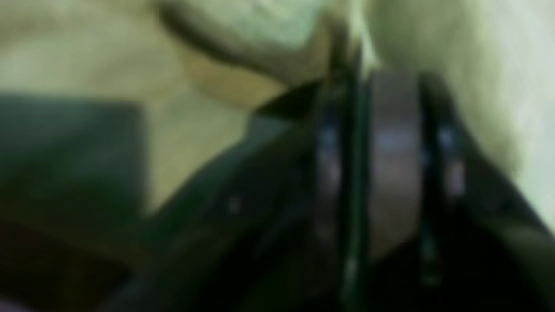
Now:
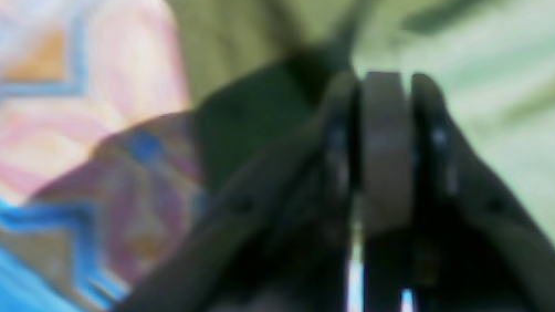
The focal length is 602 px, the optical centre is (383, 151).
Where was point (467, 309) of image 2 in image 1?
on the gripper
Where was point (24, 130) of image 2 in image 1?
out of view
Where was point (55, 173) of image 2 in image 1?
out of view
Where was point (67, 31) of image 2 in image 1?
out of view
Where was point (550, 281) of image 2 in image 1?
on the gripper
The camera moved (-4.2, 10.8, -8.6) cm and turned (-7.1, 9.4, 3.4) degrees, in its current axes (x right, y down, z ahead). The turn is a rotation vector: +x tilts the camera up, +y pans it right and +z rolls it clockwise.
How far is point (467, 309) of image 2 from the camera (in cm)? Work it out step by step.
In image 1: it moves with the camera, so can't triangulate
Estimated depth ≈ 9.0 cm
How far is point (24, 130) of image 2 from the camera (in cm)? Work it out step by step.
In image 1: out of view, so can't triangulate
Estimated depth ≈ 15.4 cm
